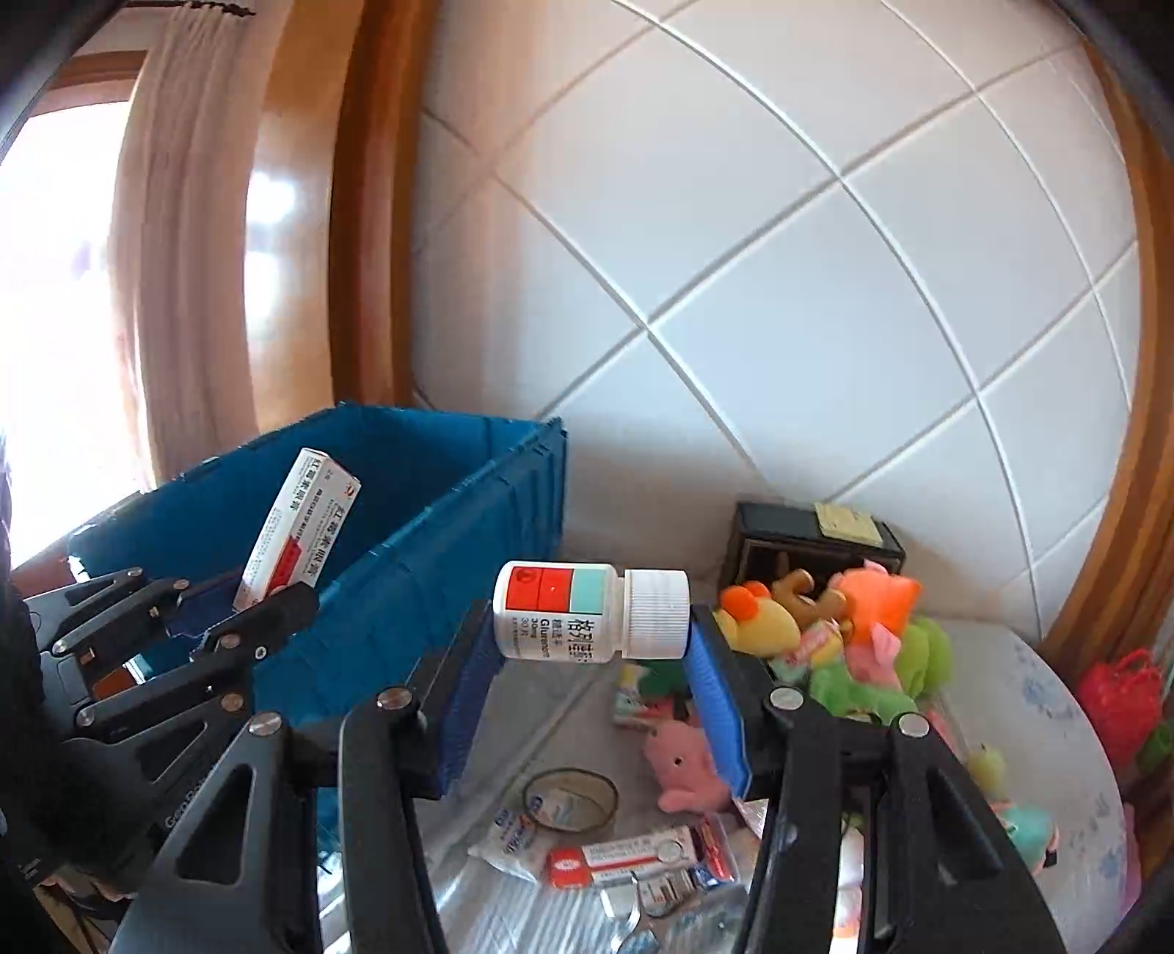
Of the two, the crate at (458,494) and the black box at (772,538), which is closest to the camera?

The nearer one is the crate.

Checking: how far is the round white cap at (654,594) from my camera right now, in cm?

11 centimeters from the camera.

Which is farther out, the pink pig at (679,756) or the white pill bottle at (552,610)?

The pink pig is farther.

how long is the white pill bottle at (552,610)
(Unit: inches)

Around 2 inches long.

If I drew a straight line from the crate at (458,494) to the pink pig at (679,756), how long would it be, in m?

It comes to 0.34 meters.

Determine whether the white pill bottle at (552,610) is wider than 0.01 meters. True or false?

true

